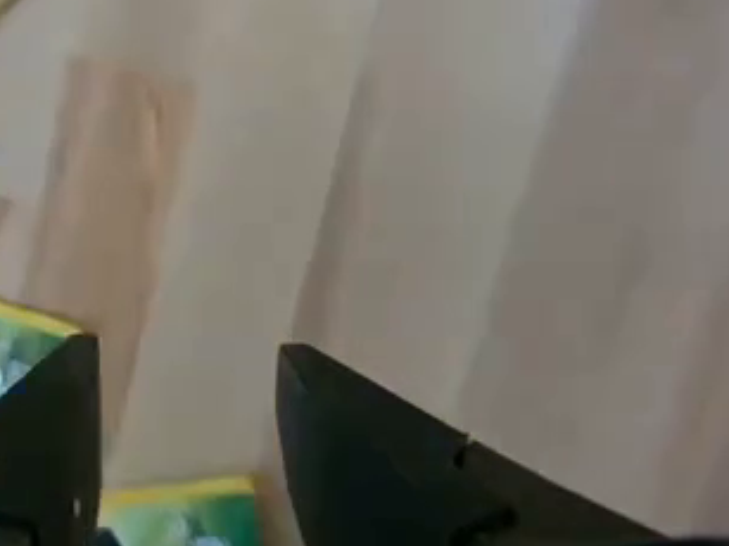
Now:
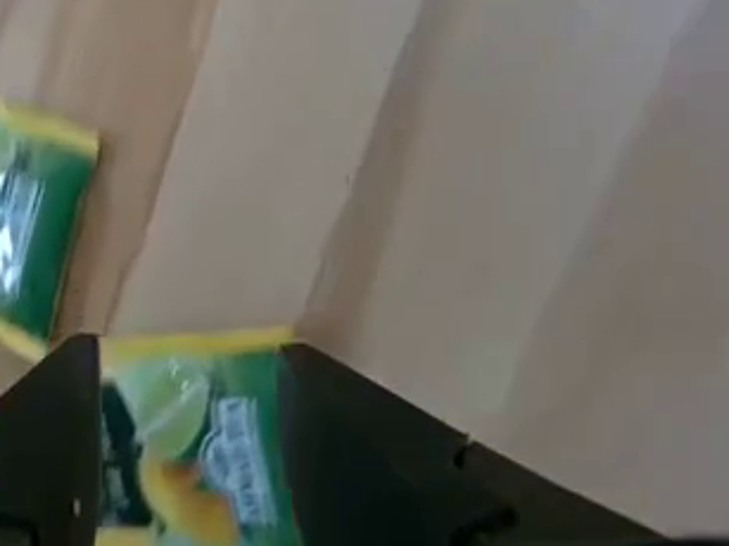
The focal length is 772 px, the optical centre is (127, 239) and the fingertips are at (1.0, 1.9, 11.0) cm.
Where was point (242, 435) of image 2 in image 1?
out of view
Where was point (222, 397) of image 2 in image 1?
[200, 536]
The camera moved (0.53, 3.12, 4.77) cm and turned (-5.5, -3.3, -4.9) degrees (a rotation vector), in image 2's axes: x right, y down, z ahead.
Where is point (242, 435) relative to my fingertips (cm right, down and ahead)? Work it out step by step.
Same point in image 1: out of view, so can't triangulate
Depth ≈ 20.0 cm
Right of the camera = (x - centre x) · depth / focal length = (242 - 127) · 20.0 / 772 = 3.0 cm
Down from the camera = (y - centre y) · depth / focal length = (435 - 239) · 20.0 / 772 = 5.1 cm
Offset = (right, down, depth) - fingertips = (3.0, 5.1, 20.0) - (1.0, 1.9, 11.0) = (2.0, 3.2, 9.0) cm
If I closed now, would that point be between the fingertips? no
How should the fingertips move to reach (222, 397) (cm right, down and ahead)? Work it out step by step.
Same point in image 1: (200, 536)
Lens distortion: small
Without the rotation = (200, 536) rotated by (5.5, 3.3, 4.9) degrees = (220, 462)
Shift in y = 462 - 397 = 65 px
Pixels from centre = 462 - 239 = 223 px
Depth = (focal length · move down - pixels from centre · move ahead) / shift = (772 · 3.12 - 223 · 4.77) / 65 = (2408.64 - 1063.71) / 65 = 1344.93 / 65 = 20.7 cm
Right of the camera = (x - centre x) · depth / focal length = (222 - 127) · 20.7 / 772 = 2.5 cm
Down from the camera = (y - centre y) · depth / focal length = (397 - 239) · 20.7 / 772 = 4.2 cm
Offset = (right, down, depth) - fingertips = (2.5, 4.2, 20.7) - (1.0, 1.9, 11.0) = (1.5, 2.3, 9.7) cm
If I closed now, would that point be between the fingertips? no
